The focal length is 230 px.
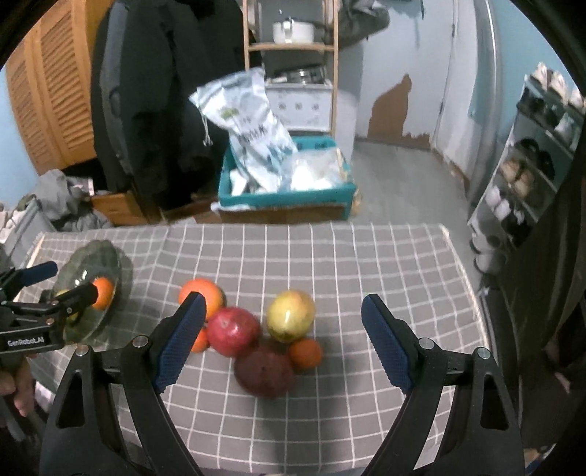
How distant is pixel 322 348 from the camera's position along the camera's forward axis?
29.5 cm

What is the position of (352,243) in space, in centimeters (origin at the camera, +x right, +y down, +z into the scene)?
(12.5, 1.2, 39.9)

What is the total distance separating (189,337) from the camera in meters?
0.087

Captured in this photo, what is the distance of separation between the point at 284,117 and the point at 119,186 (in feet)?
2.039

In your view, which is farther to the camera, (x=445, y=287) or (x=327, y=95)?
(x=327, y=95)

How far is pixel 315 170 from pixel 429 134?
1.504m

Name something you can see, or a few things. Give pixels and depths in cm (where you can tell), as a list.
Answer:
- yellow-green apple [291,315]: 26.9 cm
- dark maroon fruit [264,370]: 22.4 cm
- small orange fruit [306,352]: 25.6 cm
- grey checked cloth [330,264]: 38.1 cm
- large orange [205,293]
- round red apple [234,330]: 25.8 cm

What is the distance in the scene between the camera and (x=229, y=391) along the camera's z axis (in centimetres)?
24.8

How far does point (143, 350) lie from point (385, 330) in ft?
0.312

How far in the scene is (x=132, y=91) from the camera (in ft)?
1.316

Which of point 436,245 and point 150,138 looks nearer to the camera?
point 436,245

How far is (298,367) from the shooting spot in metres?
0.253

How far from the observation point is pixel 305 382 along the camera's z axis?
0.260 m

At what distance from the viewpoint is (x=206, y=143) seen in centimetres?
52.8

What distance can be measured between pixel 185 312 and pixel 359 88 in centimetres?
114.0

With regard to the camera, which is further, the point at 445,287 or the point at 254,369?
the point at 445,287

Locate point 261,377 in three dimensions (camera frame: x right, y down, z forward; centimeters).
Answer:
(-2.5, 15.7, 21.8)

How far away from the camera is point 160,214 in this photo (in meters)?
0.977
